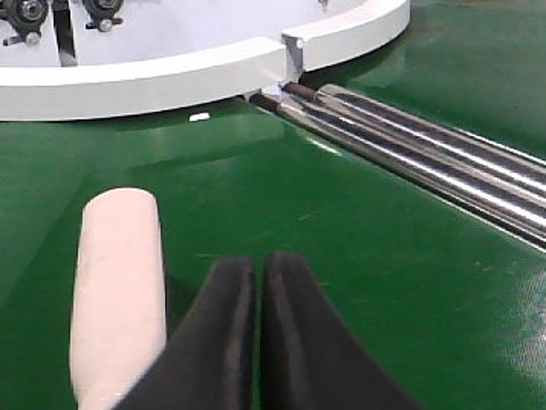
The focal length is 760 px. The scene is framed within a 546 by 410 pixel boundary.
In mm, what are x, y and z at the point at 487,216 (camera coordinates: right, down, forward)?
(135, 7, 484)

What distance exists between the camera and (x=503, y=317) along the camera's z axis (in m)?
0.397

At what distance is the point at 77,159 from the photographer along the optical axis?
0.556 m

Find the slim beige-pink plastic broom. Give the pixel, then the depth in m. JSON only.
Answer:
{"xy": [118, 291], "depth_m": 0.323}

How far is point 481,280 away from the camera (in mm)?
425

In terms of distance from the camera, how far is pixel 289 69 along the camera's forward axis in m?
0.673

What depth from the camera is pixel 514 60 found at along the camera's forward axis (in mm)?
738

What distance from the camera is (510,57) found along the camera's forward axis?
2.454ft

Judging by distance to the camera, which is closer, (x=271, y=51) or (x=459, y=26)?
(x=271, y=51)

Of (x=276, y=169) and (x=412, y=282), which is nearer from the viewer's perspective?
(x=412, y=282)

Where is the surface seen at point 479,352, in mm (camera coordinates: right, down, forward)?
(98, 70, 375)

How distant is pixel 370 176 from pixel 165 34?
68.6 cm

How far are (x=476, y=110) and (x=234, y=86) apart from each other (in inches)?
8.03

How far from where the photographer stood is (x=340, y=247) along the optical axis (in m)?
0.455

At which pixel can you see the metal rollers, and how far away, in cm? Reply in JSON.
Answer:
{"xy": [500, 187], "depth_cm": 51.3}

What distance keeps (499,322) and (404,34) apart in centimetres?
49.4

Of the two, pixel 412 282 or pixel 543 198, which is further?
pixel 543 198

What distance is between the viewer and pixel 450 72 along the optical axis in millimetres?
713

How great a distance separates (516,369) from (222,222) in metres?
0.196
